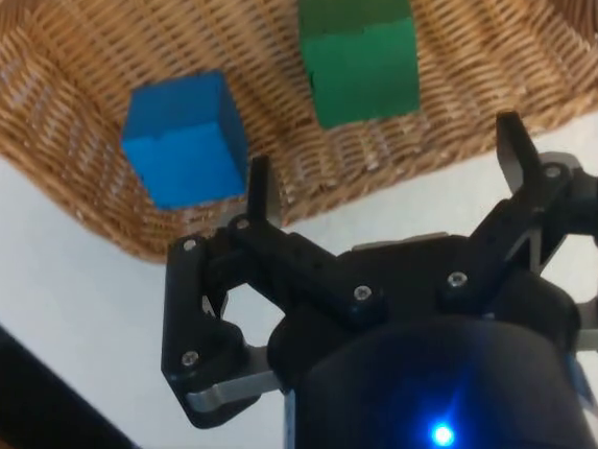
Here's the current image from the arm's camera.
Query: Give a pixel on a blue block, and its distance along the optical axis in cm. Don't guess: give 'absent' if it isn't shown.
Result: (188, 139), 31 cm
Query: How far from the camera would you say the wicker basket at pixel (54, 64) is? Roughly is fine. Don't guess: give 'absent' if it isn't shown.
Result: Close to 34 cm.
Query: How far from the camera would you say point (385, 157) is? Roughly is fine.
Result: The depth is 34 cm.
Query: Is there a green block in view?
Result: Yes
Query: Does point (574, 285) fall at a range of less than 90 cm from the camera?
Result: Yes
